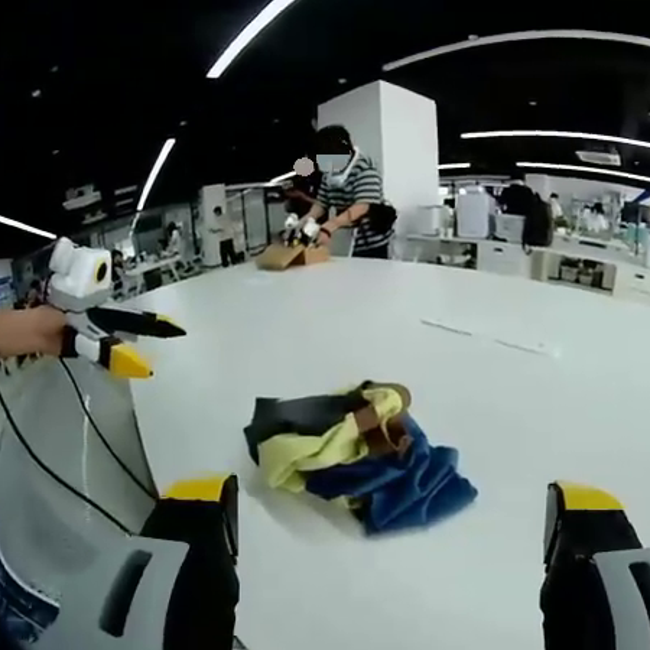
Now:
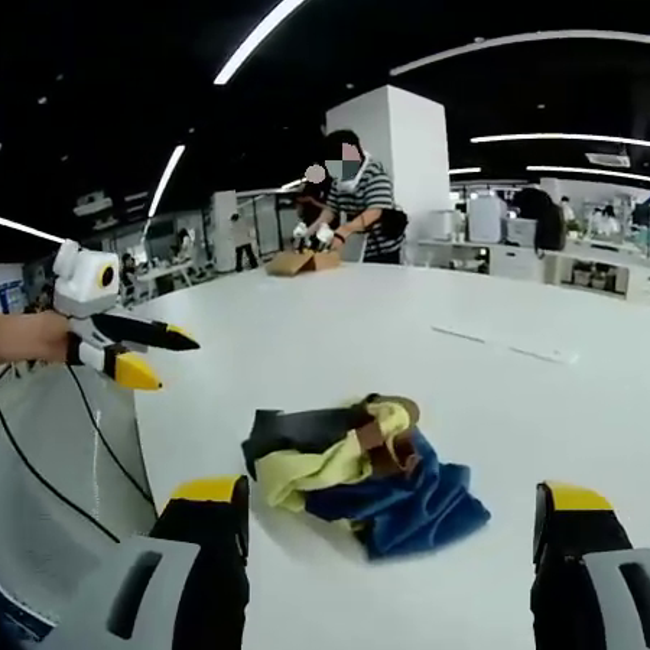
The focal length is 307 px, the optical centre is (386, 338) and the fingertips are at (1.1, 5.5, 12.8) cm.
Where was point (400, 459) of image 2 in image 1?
[394, 440]
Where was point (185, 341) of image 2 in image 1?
[173, 329]
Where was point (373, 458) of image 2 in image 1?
[368, 440]
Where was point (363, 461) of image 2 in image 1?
[359, 442]
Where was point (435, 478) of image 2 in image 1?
[426, 458]
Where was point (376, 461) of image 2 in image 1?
[371, 442]
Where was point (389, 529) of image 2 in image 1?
[384, 505]
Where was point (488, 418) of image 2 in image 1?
[475, 406]
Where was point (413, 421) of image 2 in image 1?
[405, 405]
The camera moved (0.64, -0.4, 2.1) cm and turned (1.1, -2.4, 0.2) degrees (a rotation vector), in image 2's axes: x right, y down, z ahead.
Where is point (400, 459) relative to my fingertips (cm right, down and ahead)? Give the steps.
Match in image 1: (394, 440)
Lens distortion: too large to triangulate
Depth by eye ≈ 24.8 cm
Right of the camera ≈ 1.2 cm
Down from the camera ≈ 10.4 cm
Offset = (right, down, depth) − fingertips = (1.2, 10.4, 24.8) − (1.1, 5.5, 12.8) = (0.1, 4.9, 12.0) cm
Between the fingers? no
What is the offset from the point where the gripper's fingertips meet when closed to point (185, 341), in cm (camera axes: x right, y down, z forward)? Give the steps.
Match in image 1: (173, 329)
Lens distortion: too large to triangulate
Depth by eye ≈ 24.7 cm
Right of the camera ≈ -19.1 cm
Down from the camera ≈ 0.3 cm
Offset = (right, down, depth) − fingertips = (-19.1, 0.3, 24.7) − (1.1, 5.5, 12.8) = (-20.2, -5.2, 11.9) cm
Between the fingers? no
